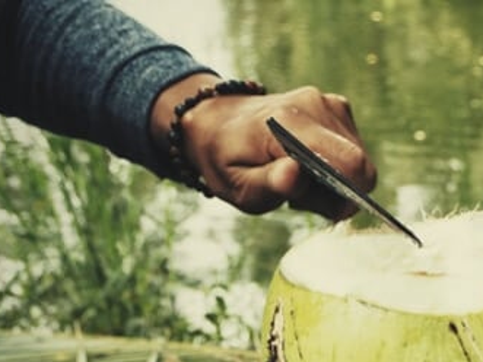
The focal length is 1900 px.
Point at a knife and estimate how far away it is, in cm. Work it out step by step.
Pixel: (334, 178)
Edge pixels: (266, 123), (420, 245)
Span in the image = sqrt((420 - 266)^2 + (245 - 123)^2) = 196 px
Actual span ≈ 8.8 cm
Depth = focal length * actual span / span in the image = 1900 * 8.8 / 196 = 85.3 cm
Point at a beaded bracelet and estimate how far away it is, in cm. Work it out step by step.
Pixel: (178, 127)
Edge pixels: (177, 178), (231, 79)
Span in the image = sqrt((231 - 177)^2 + (178 - 79)^2) = 113 px
Actual span ≈ 6.5 cm
Depth = focal length * actual span / span in the image = 1900 * 6.5 / 113 = 109.3 cm
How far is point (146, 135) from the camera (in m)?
1.115
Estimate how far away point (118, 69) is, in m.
1.133
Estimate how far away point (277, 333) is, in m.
0.853
